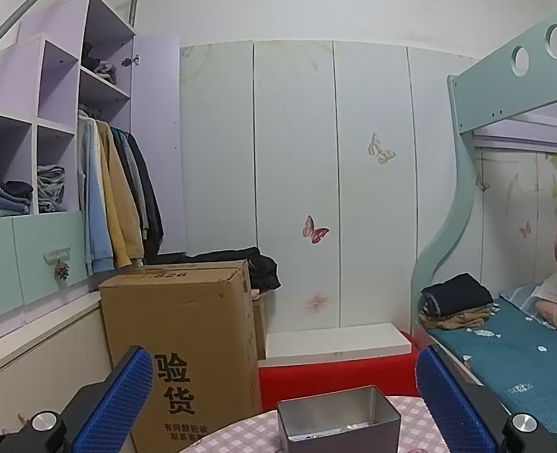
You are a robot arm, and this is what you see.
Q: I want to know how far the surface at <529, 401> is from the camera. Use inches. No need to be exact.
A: 31in
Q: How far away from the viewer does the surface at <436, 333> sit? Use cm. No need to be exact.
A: 144cm
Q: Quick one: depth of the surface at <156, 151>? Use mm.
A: 1612mm
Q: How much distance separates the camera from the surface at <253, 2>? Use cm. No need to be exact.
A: 165cm
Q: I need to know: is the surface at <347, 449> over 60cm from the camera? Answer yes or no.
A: no
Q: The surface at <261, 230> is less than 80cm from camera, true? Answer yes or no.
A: no
